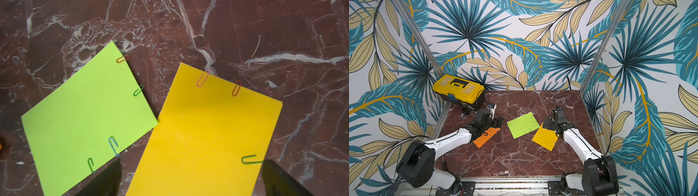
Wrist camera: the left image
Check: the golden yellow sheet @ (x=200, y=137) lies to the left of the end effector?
No.
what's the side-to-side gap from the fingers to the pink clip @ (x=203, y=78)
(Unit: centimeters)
right by 1.5
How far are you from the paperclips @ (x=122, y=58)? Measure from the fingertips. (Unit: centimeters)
21.0
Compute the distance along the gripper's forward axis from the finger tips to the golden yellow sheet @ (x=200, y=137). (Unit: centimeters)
8.7
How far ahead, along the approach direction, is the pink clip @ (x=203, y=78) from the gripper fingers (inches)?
5.2
